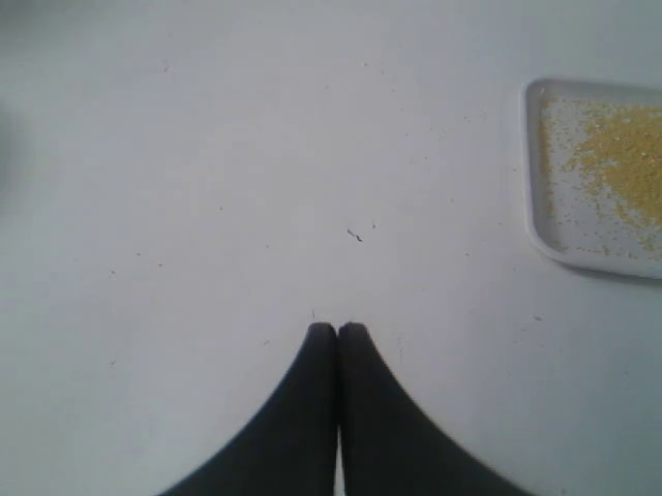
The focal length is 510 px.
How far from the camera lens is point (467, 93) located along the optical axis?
46.3 centimetres

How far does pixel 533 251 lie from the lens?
367 millimetres

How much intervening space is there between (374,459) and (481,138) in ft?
1.31

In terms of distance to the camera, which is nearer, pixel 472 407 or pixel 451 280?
pixel 472 407

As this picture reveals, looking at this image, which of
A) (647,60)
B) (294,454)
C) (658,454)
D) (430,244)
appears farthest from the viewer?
(647,60)

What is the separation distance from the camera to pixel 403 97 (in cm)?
46.1

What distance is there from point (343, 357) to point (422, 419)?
23 millimetres

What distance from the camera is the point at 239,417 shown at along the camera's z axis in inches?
11.87

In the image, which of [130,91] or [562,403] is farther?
[130,91]

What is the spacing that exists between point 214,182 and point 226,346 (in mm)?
140

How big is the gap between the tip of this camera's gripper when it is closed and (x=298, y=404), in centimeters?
3.9

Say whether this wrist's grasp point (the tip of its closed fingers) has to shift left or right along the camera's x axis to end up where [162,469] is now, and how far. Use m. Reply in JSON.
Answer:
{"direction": "left", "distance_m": 0.095}

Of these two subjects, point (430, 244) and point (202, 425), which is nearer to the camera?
point (202, 425)

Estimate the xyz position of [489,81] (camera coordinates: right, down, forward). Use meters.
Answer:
(0.147, -0.133, 0.472)

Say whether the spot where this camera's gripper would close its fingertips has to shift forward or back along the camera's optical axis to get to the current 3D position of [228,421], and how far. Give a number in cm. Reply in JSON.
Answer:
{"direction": "forward", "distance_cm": 18.1}

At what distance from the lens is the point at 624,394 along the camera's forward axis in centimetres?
30.8

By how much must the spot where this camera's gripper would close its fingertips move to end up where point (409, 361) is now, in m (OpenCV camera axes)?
(0.048, 0.053, 0.200)

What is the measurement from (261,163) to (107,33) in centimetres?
24.4

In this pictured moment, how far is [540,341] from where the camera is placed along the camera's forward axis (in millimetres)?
327

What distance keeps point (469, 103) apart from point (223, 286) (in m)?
0.27

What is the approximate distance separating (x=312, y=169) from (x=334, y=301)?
12.0 centimetres

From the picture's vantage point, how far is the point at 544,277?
35.4 centimetres

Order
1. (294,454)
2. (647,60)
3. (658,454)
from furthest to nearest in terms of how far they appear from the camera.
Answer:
(647,60) → (658,454) → (294,454)

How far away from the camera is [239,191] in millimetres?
400

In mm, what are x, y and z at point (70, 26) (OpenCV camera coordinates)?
(-266, -204, 527)

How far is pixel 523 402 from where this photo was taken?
1.002 feet

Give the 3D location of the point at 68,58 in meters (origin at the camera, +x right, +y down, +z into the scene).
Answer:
(-0.252, -0.161, 0.497)
